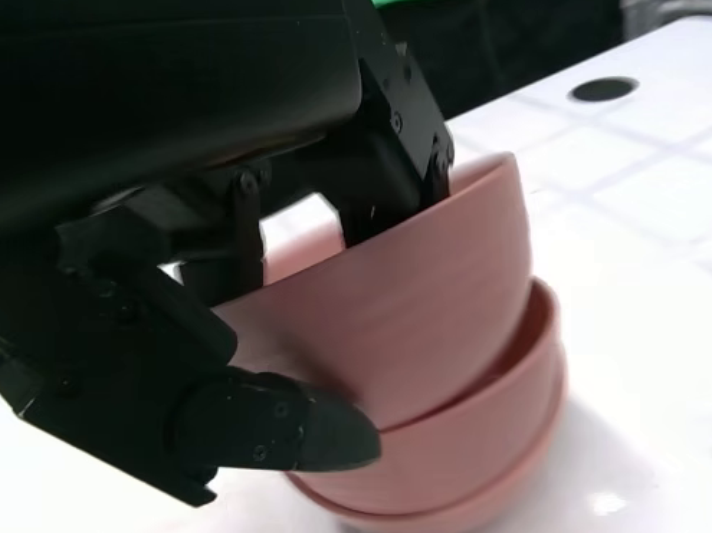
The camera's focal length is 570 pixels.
whether the point at 3,326 is farther from the viewer than the point at 187,308
(Y/N)
N
Where in the image do you see the top bowl, and how far from the camera (in millimetres)?
429,306, 137 millimeters
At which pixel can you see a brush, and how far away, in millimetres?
This photo doesn't show any brush.
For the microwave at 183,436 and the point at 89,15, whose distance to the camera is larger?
I can't see the microwave here.
